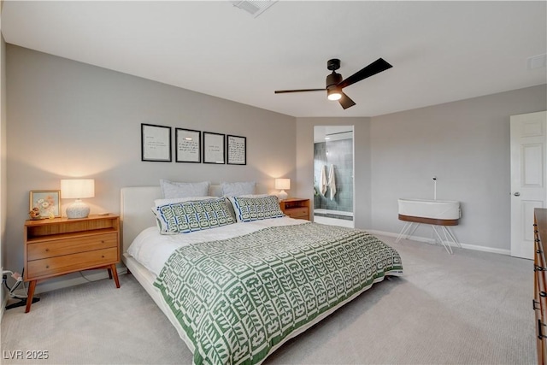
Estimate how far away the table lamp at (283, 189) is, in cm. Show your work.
Edge pixels: (281, 178), (281, 200)
Physical size: about 41.3 cm
Apparent size = 200 - 178 = 22 px
Focal length: about 240 px
Depth = focal length * physical size / apparent size = 240 * 41.3 / 22 = 450.5 cm
